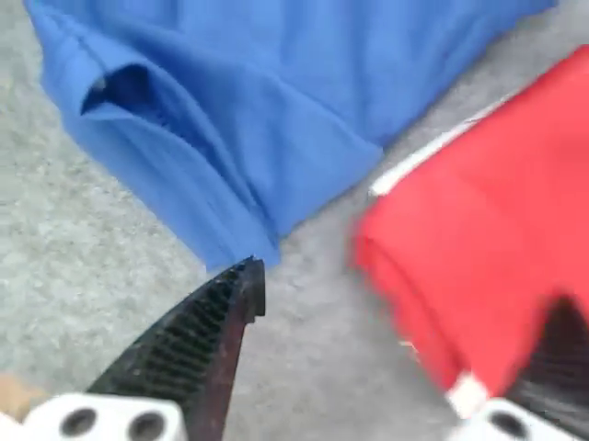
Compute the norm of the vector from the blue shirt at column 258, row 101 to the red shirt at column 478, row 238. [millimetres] 97
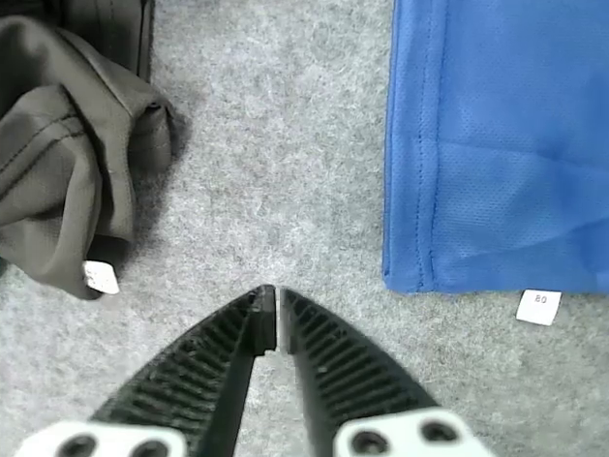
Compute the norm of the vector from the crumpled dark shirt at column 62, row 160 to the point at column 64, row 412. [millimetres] 129
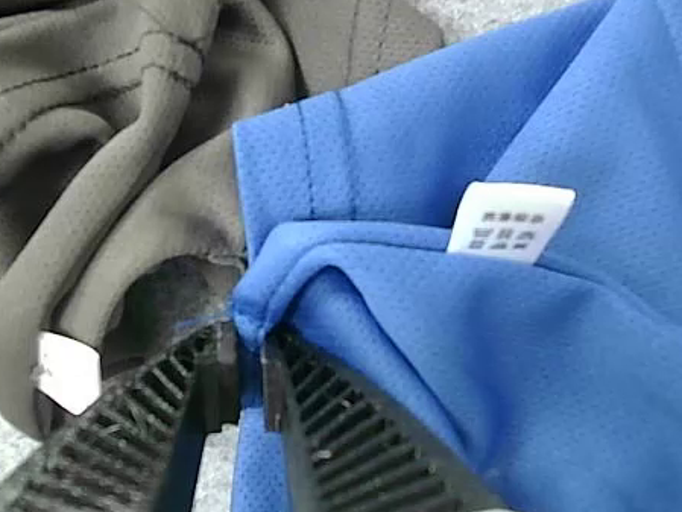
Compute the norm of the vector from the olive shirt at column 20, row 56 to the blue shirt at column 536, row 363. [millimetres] 100
